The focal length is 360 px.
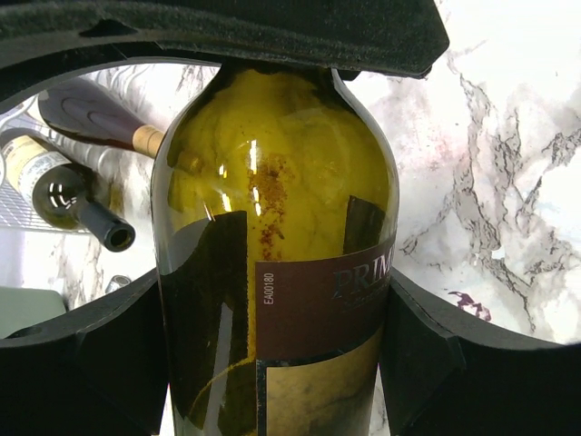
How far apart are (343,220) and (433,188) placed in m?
0.166

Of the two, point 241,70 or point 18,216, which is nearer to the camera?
point 241,70

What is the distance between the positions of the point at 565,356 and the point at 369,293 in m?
0.052

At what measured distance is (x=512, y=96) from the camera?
0.210m

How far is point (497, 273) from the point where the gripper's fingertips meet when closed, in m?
0.136

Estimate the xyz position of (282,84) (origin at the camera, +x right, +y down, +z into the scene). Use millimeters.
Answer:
(-3, -34, 87)

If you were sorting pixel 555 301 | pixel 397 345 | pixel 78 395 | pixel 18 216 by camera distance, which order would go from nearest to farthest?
pixel 78 395, pixel 397 345, pixel 555 301, pixel 18 216

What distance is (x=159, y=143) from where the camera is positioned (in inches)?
12.58

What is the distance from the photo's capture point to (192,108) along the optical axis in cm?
9.3

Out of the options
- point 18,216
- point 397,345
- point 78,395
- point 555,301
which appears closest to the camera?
point 78,395

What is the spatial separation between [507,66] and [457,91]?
0.097 ft

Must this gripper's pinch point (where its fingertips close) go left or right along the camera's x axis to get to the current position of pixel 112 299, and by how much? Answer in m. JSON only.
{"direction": "left", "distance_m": 0.044}

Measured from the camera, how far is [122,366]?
0.295 ft

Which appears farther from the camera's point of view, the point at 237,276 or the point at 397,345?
the point at 397,345

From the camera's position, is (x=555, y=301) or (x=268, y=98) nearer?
(x=268, y=98)

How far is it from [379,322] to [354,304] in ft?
0.062

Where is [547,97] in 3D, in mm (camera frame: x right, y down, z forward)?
(145, -71, 201)

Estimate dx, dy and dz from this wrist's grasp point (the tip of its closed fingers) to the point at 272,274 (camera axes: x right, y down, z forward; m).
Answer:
(0.002, -0.007, -0.069)

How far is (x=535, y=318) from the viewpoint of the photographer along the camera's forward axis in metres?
0.191

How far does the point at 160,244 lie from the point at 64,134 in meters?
0.406

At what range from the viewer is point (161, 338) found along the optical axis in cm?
11.6

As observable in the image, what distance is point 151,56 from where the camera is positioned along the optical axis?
0.099m

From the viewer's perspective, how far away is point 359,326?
0.093m

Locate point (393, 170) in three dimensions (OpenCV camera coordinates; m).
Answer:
(0.028, -0.015, 0.101)

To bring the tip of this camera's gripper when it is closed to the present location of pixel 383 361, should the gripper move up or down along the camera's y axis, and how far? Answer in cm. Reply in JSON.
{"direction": "down", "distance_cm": 2.8}

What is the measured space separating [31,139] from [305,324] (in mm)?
485

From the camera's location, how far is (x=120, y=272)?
15.79 inches
